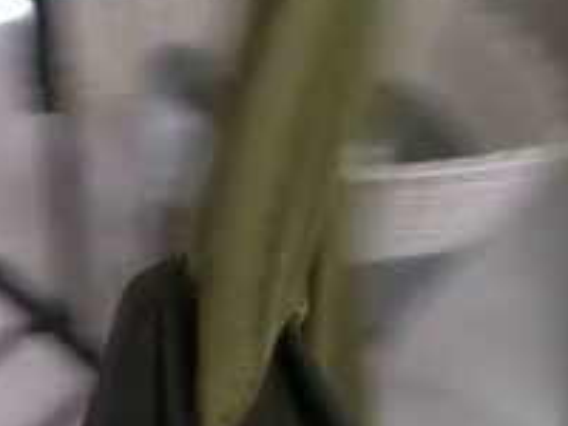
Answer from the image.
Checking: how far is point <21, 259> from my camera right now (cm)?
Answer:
Looks like 131.9 cm.
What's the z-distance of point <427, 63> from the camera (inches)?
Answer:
It's about 44.3 in away.
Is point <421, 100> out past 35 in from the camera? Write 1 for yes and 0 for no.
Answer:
1
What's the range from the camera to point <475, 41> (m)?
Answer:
It's 1.058 m away.
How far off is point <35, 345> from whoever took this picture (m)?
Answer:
The depth is 1.217 m.
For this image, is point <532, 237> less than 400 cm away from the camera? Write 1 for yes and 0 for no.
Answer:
1
